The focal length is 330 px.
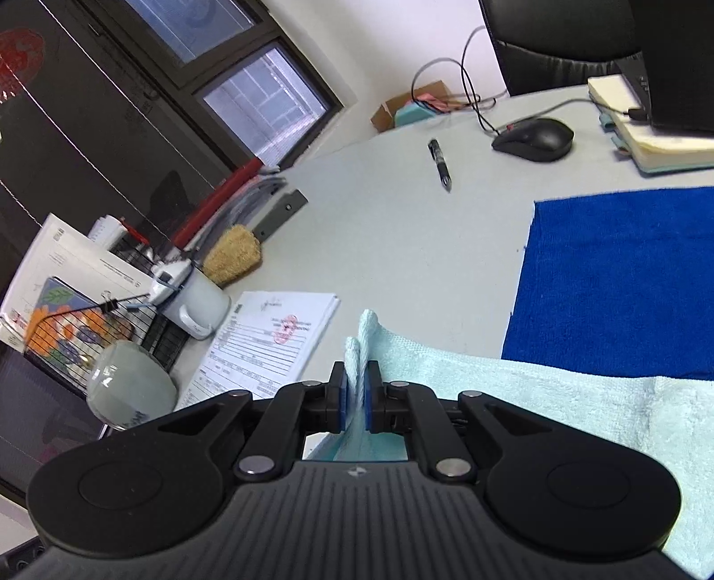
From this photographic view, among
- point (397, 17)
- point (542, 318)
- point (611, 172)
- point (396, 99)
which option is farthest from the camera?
point (396, 99)

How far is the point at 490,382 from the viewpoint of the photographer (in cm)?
15.9

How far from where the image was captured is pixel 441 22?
3.703 feet

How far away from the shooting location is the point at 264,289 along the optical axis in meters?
0.47

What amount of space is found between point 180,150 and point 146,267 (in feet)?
2.04

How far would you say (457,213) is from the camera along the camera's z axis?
1.066 feet

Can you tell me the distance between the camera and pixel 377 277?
335 mm

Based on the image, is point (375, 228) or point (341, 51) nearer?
point (375, 228)

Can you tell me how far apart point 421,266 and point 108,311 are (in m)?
0.48

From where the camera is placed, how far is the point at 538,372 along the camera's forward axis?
152 millimetres

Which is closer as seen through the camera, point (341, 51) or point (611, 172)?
point (611, 172)

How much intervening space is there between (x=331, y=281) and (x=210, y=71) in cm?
117.1

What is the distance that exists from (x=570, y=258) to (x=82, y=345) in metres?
0.65

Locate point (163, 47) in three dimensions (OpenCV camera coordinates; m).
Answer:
(-0.699, -0.892, 0.835)

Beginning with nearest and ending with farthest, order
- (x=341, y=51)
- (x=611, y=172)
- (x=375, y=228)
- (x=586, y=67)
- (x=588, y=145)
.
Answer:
(x=611, y=172) → (x=588, y=145) → (x=375, y=228) → (x=586, y=67) → (x=341, y=51)

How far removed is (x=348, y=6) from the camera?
120.1cm

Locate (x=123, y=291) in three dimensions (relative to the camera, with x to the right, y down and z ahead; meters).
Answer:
(-0.389, 0.002, 0.470)

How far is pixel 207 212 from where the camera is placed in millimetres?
666

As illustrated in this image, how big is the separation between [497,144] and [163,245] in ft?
3.31

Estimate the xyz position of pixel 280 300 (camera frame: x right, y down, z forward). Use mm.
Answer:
(-92, 13, 413)

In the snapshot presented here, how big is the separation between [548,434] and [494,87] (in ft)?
5.71

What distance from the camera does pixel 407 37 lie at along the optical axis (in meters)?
1.26

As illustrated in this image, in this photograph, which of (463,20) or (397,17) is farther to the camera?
(397,17)
